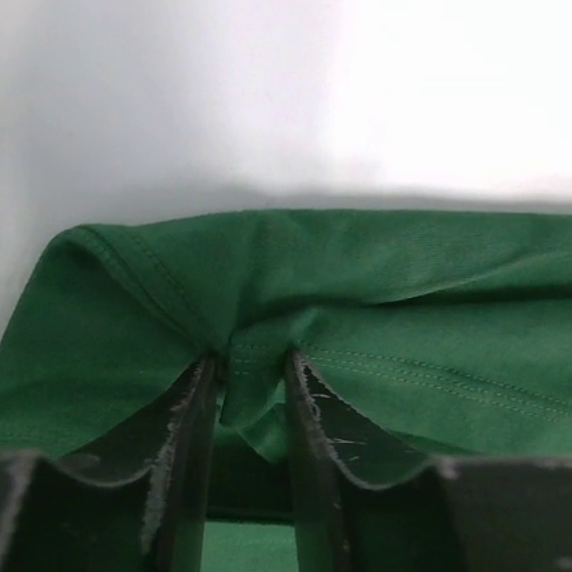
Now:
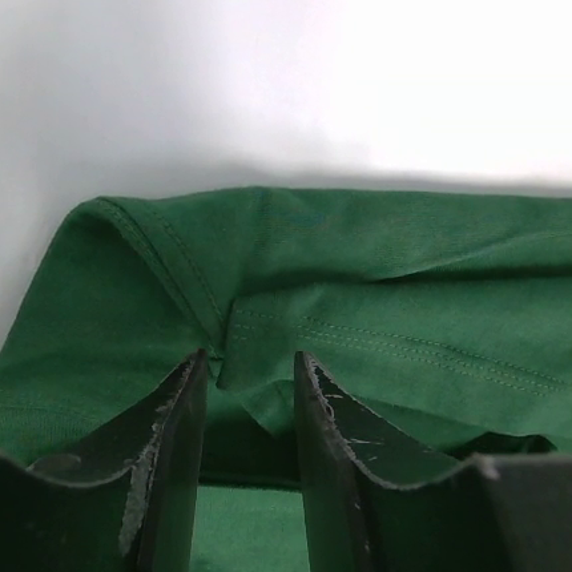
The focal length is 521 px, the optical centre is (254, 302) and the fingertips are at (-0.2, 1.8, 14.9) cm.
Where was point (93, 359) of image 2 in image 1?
[82, 388]
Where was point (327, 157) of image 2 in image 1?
[330, 175]
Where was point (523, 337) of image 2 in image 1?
[530, 360]
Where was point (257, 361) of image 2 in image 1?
[256, 391]
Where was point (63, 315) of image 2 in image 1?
[49, 343]
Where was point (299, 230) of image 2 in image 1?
[297, 255]
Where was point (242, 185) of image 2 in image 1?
[236, 209]
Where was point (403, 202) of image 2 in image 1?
[407, 223]
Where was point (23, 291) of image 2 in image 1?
[6, 317]
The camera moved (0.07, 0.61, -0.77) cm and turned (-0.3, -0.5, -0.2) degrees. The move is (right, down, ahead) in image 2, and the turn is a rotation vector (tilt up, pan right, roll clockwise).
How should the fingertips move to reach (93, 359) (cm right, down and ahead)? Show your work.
In image 1: (82, 388)
Lens distortion: small
With the camera's turn undone = (82, 388) rotated by (0.3, 0.5, 0.2) degrees = (87, 384)
Parallax in y = 384 - 359 = 25 px
Pixels from centre = 384 - 302 = 82 px
Depth = (focal length * move down - pixels from centre * move ahead) / parallax = (521 * 0.61 - 82 * (-0.77)) / 25 = (317.81 - (-63.14)) / 25 = 380.95 / 25 = 15.2 cm
Right of the camera = (x - centre x) * depth / focal length = (93 - 254) * 15.2 / 521 = -4.7 cm
Down from the camera = (y - centre y) * depth / focal length = (359 - 302) * 15.2 / 521 = 1.7 cm
From the fingertips = (right, down, depth) - fingertips = (-4.7, 1.7, 15.2) - (-0.2, 1.8, 14.9) = (-4.5, -0.1, 0.3) cm
Would closing now pinch that exact spot? maybe
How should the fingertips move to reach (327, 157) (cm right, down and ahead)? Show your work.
In image 1: (330, 175)
Lens distortion: small
With the camera's turn undone = (330, 175) rotated by (0.3, 0.5, 0.2) degrees = (335, 172)
Parallax in y = 172 - 157 = 15 px
Pixels from centre = 172 - 302 = -130 px
Depth = (focal length * move down - pixels from centre * move ahead) / parallax = (521 * 0.61 - (-130) * (-0.77)) / 15 = (317.81 - 100.1) / 15 = 217.71 / 15 = 14.5 cm
Right of the camera = (x - centre x) * depth / focal length = (327 - 254) * 14.5 / 521 = 2.0 cm
Down from the camera = (y - centre y) * depth / focal length = (157 - 302) * 14.5 / 521 = -4.0 cm
From the fingertips = (right, down, depth) - fingertips = (2.0, -4.0, 14.5) - (-0.2, 1.8, 14.9) = (2.2, -5.8, -0.4) cm
Would closing now pinch that exact spot? no
